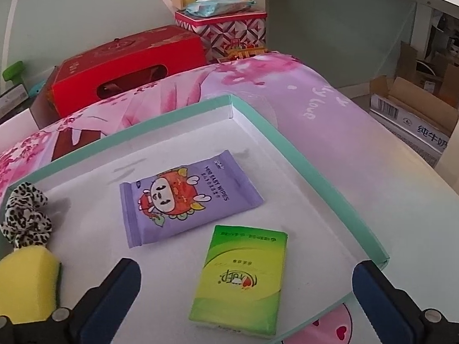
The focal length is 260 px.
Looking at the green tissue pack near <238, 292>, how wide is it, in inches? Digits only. 1.8
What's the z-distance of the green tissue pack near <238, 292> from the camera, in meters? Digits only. 0.129
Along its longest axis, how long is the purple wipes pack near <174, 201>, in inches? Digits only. 4.0
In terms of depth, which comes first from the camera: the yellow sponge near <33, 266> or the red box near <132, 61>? yellow sponge
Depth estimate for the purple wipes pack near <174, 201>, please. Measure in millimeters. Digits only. 178
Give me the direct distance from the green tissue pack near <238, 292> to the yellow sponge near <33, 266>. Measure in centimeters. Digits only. 15.0
